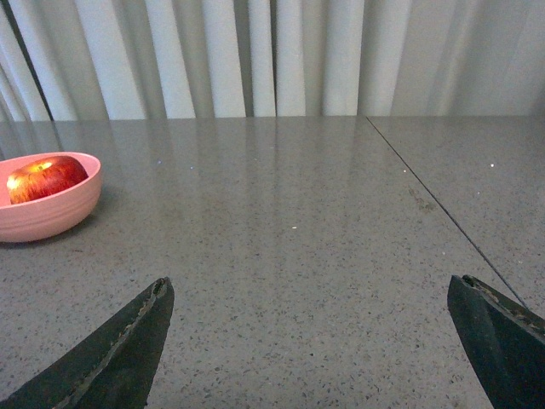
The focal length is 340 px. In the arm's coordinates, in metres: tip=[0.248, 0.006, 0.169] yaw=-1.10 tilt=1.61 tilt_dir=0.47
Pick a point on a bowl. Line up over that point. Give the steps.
Bowl: at (43, 215)
Spot straight below the gripper: below the picture
Error right in the picture ≈ -0.215 m
Error up in the picture ≈ 0.181 m
Picture right, in the arm's axes = (cos(yaw), sin(yaw)) = (cos(-1.10), sin(-1.10)) = (0.454, -0.891)
Picture up, in the arm's axes = (-sin(yaw), cos(yaw)) = (0.891, 0.454)
Move = error right × picture right + error up × picture up = -0.215 × (0.454, -0.891) + 0.181 × (0.891, 0.454) = (0.064, 0.274) m
Goal = tip + move = (0.248, 0.006) + (0.064, 0.274) = (0.312, 0.280) m
Length of the move = √(0.064² + 0.274²) = 0.281 m
Lined up before the move (within 0.02 m)? 0.281 ≥ 0.02, so no
